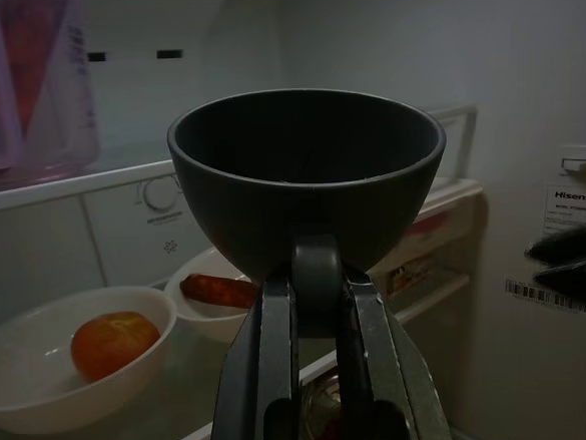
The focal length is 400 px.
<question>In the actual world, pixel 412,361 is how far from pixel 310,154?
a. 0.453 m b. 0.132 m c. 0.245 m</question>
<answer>b</answer>
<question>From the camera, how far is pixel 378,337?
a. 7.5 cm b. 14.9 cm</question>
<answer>a</answer>
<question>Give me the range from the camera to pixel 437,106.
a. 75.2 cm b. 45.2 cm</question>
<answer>b</answer>
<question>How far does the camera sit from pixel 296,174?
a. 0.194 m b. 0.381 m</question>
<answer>a</answer>
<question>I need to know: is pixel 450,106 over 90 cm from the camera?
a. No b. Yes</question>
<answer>a</answer>
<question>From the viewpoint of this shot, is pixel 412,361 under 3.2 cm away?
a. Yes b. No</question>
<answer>b</answer>
